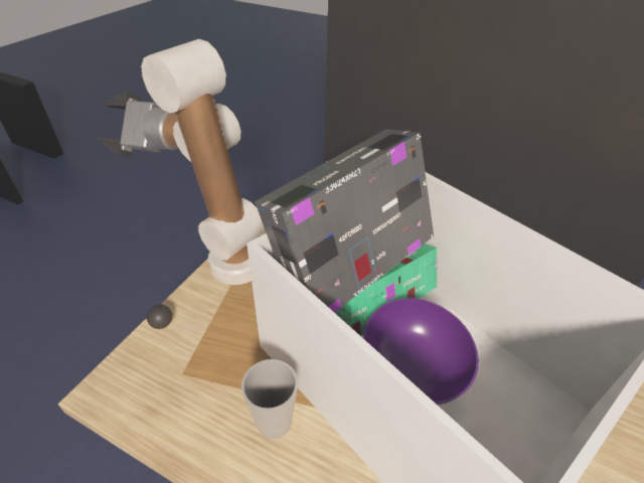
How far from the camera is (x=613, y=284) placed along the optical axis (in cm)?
51.3

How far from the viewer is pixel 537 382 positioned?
2.132 ft

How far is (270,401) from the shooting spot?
60.8 cm

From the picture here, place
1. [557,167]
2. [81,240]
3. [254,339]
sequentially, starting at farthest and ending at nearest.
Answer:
[81,240], [557,167], [254,339]

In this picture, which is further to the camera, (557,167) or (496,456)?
(557,167)

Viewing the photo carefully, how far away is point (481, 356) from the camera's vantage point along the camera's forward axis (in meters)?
0.68

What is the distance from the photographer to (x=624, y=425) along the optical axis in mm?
607

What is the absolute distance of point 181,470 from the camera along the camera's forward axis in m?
0.55

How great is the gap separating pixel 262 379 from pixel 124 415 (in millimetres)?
205

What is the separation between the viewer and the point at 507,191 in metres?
1.03

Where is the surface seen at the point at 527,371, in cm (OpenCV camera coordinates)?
(31.2, 19.7, 66.3)

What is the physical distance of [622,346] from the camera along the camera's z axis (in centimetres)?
53.8

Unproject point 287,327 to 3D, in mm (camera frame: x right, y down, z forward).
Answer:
(-45, 111, 565)

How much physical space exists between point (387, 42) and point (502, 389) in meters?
0.73

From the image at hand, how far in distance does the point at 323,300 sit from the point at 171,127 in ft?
1.39

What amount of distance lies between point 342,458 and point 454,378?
0.591 feet

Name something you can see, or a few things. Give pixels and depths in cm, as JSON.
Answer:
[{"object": "bowl", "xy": [425, 346], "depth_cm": 63.2}, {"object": "box", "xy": [351, 216], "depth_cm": 53.2}, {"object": "cup", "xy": [269, 392], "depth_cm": 59.6}, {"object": "ball", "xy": [159, 316], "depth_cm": 68.9}]

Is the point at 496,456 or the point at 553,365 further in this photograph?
the point at 553,365
